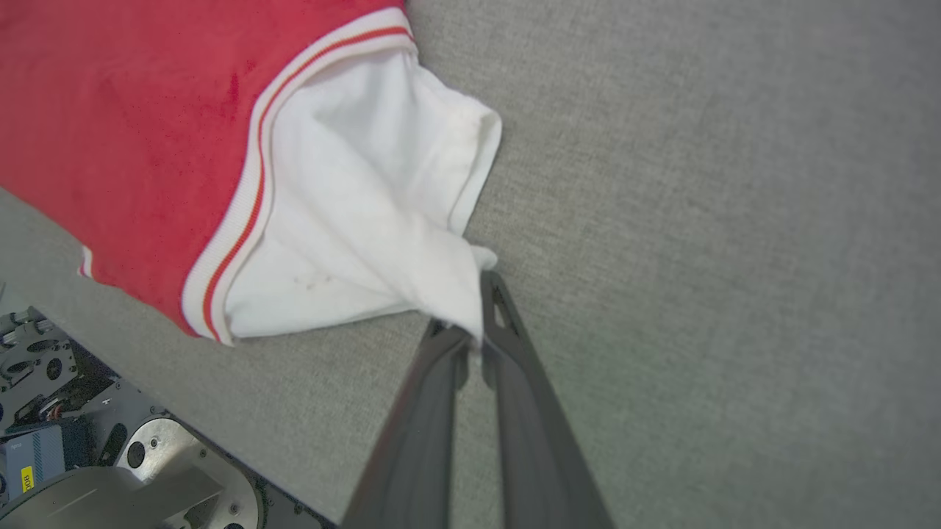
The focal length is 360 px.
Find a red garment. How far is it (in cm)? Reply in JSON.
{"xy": [138, 78], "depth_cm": 15.6}
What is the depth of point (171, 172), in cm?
15.2
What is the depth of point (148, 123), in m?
0.154
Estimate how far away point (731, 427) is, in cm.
11.5
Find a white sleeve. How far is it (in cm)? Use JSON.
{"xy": [384, 140], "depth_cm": 13.2}
